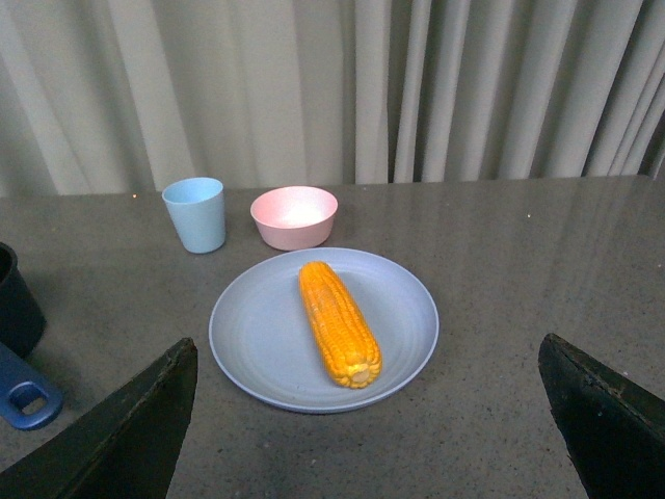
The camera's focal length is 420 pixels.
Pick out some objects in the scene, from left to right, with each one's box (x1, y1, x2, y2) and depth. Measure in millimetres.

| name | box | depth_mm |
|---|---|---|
| white curtain | [0, 0, 665, 196] | 636 |
| blue handled pan | [0, 242, 62, 430] | 272 |
| light blue cup | [162, 177, 225, 254] | 505 |
| light gray plate | [209, 247, 438, 413] | 421 |
| pink bowl | [250, 186, 338, 251] | 614 |
| yellow corn cob | [299, 261, 381, 389] | 345 |

